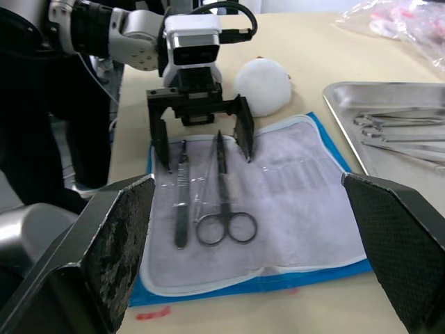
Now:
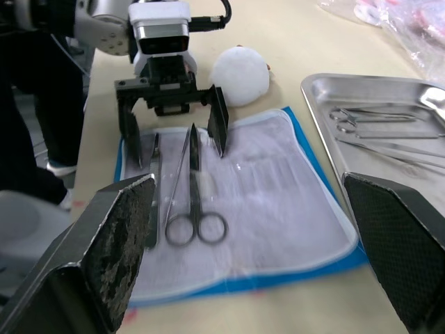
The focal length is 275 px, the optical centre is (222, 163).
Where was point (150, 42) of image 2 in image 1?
[183, 52]
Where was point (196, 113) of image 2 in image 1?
[221, 122]
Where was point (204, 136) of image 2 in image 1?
[231, 143]
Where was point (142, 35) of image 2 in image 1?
[177, 45]
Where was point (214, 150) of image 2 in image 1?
[241, 155]
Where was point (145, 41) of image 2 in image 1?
[179, 50]
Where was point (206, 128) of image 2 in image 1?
[232, 135]
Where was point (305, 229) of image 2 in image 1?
[338, 227]
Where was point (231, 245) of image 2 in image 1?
[262, 244]
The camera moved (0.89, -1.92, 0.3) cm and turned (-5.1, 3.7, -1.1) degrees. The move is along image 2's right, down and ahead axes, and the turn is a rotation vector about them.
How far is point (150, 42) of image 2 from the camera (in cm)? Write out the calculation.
In image 1: (183, 52)
Lens distortion: small
With the camera's turn undone = (183, 52) rotated by (5.1, -3.7, 1.1) degrees = (165, 20)
Parallax in y = 20 − 42 = -22 px
Pixels from centre = 20 − 163 = -143 px
Depth = (focal length × move down − pixels from centre × move ahead) ÷ parallax = (275 × (-1.92) − (-143) × 0.3) ÷ (-22) = (-528 − (-42.9)) ÷ (-22) = -485.1 ÷ (-22) = 22.1 cm
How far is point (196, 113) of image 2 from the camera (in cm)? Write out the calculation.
In image 1: (221, 122)
Lens distortion: small
With the camera's turn undone = (221, 122) rotated by (5.1, -3.7, 1.1) degrees = (204, 96)
Parallax in y = 96 − 113 = -17 px
Pixels from centre = 96 − 163 = -67 px
Depth = (focal length × move down − pixels from centre × move ahead) ÷ parallax = (275 × (-1.92) − (-67) × 0.3) ÷ (-17) = (-528 − (-20.1)) ÷ (-17) = -507.9 ÷ (-17) = 29.9 cm
